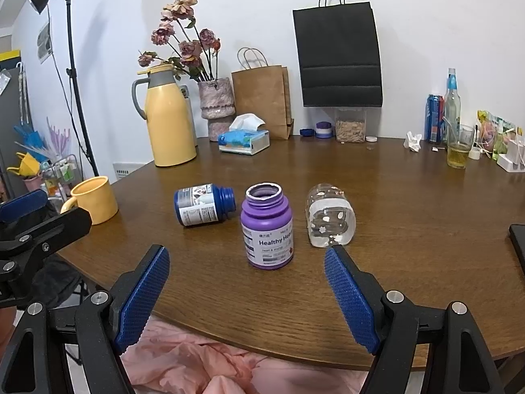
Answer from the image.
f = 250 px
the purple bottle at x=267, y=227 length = 4.1 in.
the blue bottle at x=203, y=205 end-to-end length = 3.8 in.
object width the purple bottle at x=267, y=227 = 2.3 in.
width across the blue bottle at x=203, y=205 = 2.5 in.
